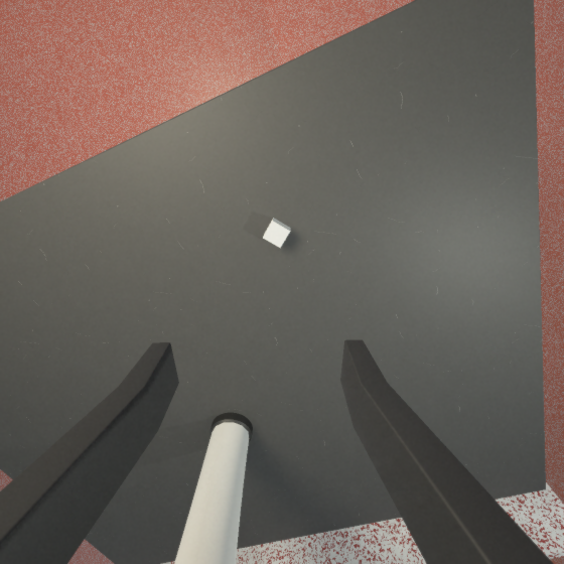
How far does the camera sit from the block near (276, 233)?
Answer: roughly 0.405 m
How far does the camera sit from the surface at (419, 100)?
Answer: roughly 0.359 m
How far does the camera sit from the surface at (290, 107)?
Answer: roughly 0.365 m
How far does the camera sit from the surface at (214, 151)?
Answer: roughly 0.388 m
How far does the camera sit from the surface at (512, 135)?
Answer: roughly 0.374 m
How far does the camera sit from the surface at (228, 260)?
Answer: roughly 0.451 m
